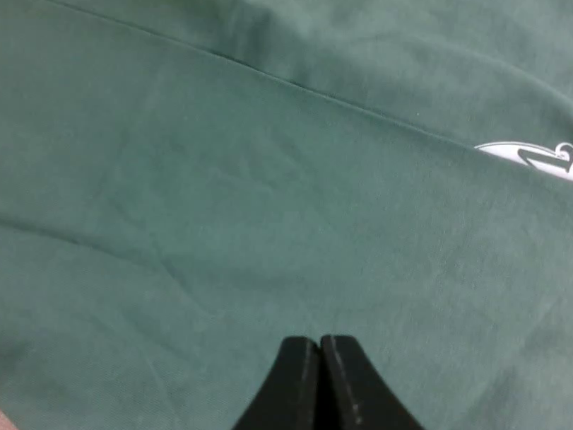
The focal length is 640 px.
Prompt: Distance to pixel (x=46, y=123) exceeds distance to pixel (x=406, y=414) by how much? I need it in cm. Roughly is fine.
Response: 19 centimeters

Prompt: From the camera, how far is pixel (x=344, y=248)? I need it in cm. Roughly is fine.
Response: 26 centimeters

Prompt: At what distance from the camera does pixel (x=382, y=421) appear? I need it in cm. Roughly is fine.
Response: 8 centimeters

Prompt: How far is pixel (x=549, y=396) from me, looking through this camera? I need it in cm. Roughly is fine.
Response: 24 centimeters

